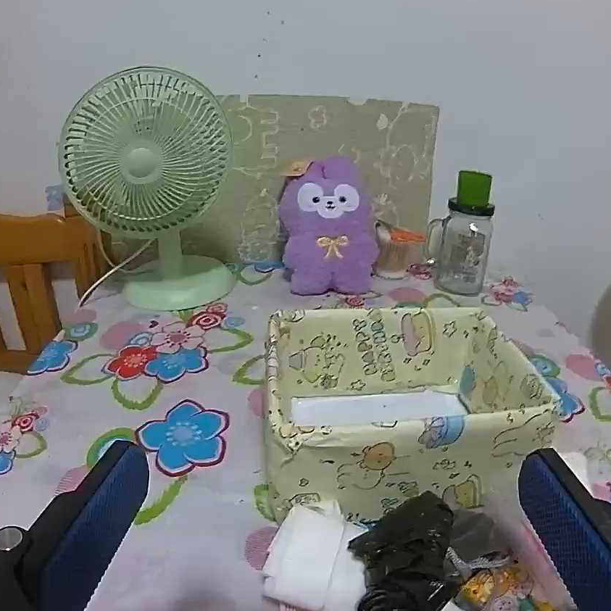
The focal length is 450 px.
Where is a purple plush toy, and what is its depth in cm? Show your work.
Pixel: (325, 211)
Edges: (287, 231), (373, 222)
Apparent span = √((373 - 287)² + (231 - 222)²) = 86 px
Actual span ≈ 12.9 cm
Depth = focal length · actual span / apparent span = 450 · 12.9 / 86 = 67.5 cm
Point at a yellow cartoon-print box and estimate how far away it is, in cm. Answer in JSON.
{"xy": [328, 352], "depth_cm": 39.1}
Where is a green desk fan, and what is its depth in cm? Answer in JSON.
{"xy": [143, 149], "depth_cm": 44.5}
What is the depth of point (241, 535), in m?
0.285
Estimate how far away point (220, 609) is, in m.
0.229
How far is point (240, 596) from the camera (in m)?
0.240
